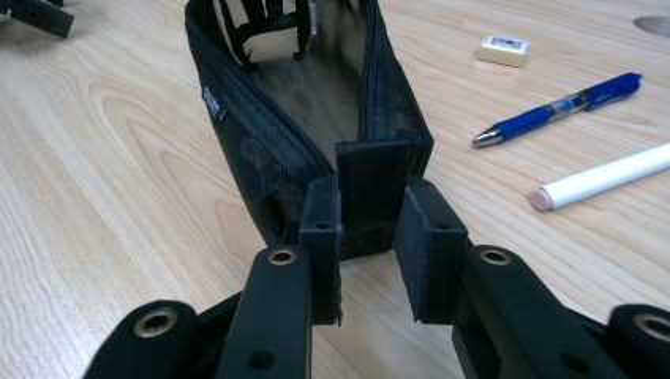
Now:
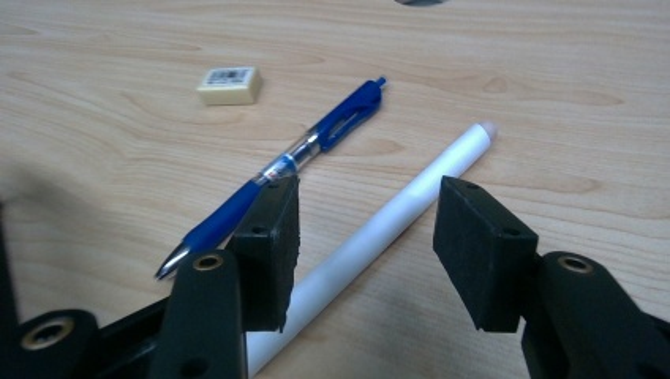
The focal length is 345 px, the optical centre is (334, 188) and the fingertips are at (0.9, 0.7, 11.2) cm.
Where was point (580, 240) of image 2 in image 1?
out of view
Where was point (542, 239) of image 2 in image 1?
out of view
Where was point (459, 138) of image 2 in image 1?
out of view
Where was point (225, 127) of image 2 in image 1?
[497, 75]
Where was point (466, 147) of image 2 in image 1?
out of view
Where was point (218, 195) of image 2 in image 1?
[502, 113]
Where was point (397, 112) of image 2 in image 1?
[647, 102]
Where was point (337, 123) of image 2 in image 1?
[601, 94]
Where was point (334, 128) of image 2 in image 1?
[599, 96]
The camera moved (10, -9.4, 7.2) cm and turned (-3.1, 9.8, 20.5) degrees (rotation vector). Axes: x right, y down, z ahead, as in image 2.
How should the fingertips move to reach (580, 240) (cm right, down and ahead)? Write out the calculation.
Same point in image 1: out of view, so can't triangulate
Estimated depth ≈ 12.9 cm
Right of the camera = (x − centre x) × depth / focal length = (580 − 334) × 12.9 / 345 = 9.2 cm
Down from the camera = (y − centre y) × depth / focal length = (240 − 188) × 12.9 / 345 = 1.9 cm
From the fingertips = (right, down, depth) − fingertips = (9.2, 1.9, 12.9) − (0.9, 0.7, 11.2) = (8.3, 1.2, 1.7) cm
Between the fingers? no
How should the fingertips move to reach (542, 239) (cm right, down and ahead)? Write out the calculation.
Same point in image 1: out of view, so can't triangulate
Estimated depth ≈ 13.1 cm
Right of the camera = (x − centre x) × depth / focal length = (542 − 334) × 13.1 / 345 = 7.9 cm
Down from the camera = (y − centre y) × depth / focal length = (239 − 188) × 13.1 / 345 = 1.9 cm
From the fingertips = (right, down, depth) − fingertips = (7.9, 1.9, 13.1) − (0.9, 0.7, 11.2) = (7.0, 1.2, 1.9) cm
Between the fingers? no
